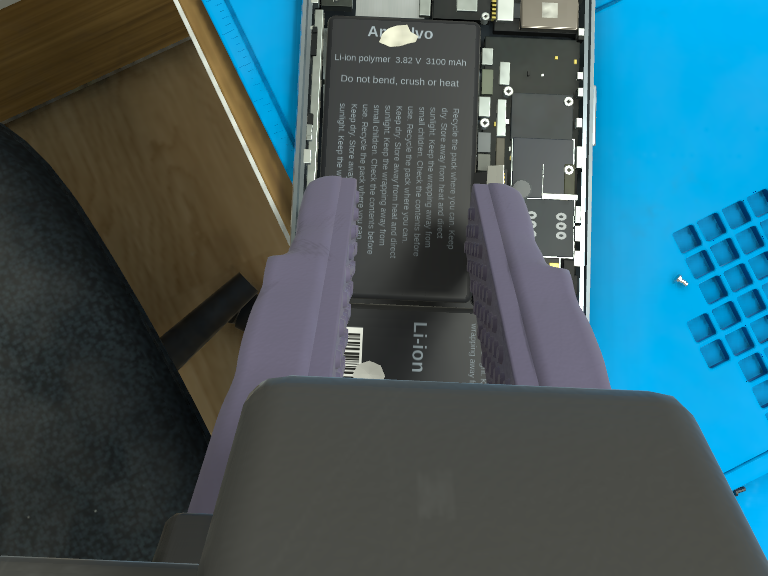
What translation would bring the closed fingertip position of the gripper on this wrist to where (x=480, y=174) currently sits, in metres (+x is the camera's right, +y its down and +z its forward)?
(0.018, -0.012, 0.017)

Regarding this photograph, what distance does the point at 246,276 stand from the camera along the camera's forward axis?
944 millimetres

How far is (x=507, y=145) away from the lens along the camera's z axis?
18.8 centimetres

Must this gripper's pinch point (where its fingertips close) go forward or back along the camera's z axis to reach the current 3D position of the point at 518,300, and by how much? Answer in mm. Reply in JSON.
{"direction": "back", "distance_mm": 47}

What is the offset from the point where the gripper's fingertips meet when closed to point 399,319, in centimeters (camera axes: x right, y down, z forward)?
(-0.3, 2.5, 1.4)

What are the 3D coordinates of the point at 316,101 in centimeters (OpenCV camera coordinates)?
(-1.7, -4.8, 18.7)

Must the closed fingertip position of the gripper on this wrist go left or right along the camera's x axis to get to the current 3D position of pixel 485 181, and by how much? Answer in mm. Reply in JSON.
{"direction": "right", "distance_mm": 19}

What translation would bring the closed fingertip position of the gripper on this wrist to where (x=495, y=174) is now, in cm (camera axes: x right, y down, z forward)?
(2.1, -1.1, 1.5)

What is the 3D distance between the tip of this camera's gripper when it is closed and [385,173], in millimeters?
22

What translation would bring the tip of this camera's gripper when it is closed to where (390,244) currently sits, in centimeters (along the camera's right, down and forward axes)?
(-0.5, 0.6, 1.6)

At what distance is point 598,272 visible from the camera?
0.621ft

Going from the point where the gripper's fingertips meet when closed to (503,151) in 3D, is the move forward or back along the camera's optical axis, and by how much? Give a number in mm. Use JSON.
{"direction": "forward", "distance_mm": 19}

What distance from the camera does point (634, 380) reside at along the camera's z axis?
187mm

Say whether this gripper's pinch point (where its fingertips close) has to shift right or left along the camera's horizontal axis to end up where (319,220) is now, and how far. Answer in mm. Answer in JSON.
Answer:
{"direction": "left", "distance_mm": 19}

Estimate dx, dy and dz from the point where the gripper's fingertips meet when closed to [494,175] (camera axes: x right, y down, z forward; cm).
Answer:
(2.1, -1.1, 1.5)

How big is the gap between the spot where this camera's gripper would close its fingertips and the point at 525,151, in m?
0.039

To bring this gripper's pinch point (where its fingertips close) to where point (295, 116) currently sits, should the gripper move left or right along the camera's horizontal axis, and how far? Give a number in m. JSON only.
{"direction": "left", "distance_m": 0.030}
